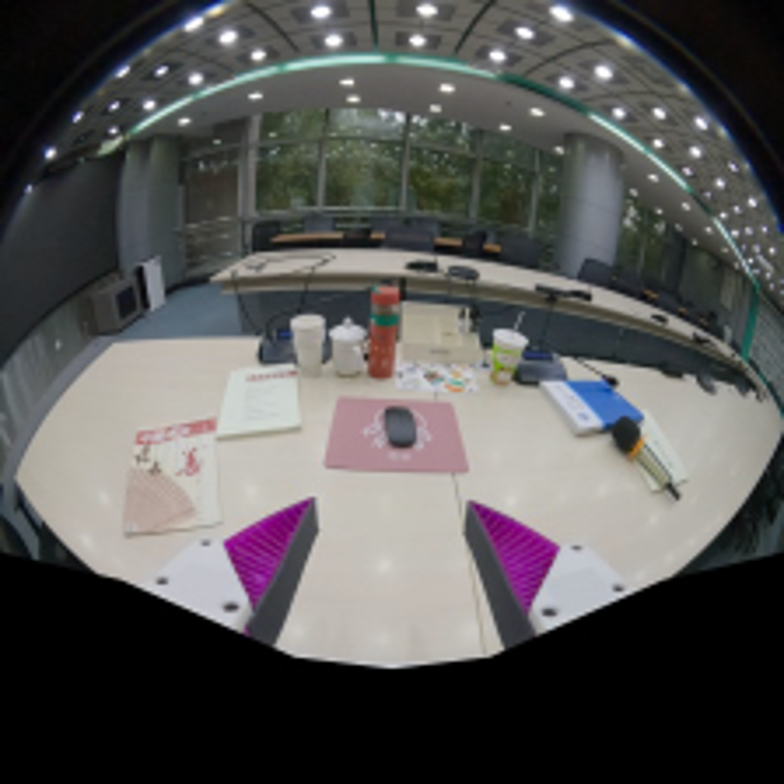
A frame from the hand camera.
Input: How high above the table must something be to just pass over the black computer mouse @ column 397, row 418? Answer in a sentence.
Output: Its top is 22 millimeters up.
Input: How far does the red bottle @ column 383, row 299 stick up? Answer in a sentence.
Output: It's 218 millimeters tall.
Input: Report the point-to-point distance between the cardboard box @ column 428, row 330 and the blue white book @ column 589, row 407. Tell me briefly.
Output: approx 502 millimeters
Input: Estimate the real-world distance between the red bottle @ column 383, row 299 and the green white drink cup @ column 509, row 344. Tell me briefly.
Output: Estimated: 319 millimeters.
